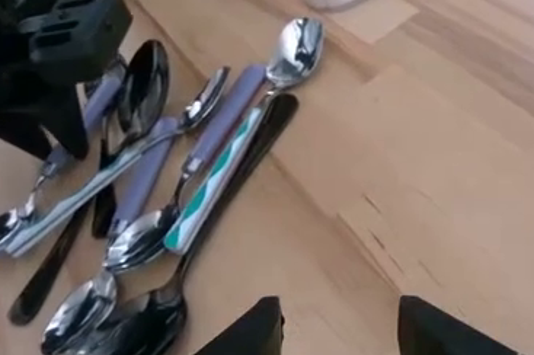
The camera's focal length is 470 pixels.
(1) If the gripper moved a little to the left in this view, would it get closer to the light-blue handle at pixel (184, 230)?
Solution: Yes.
(2) In a coordinate system for this image where y increases upward, would the light-blue handle at pixel (184, 230) get a higher y value than the dark spoon at pixel (125, 345)?
Solution: Yes.
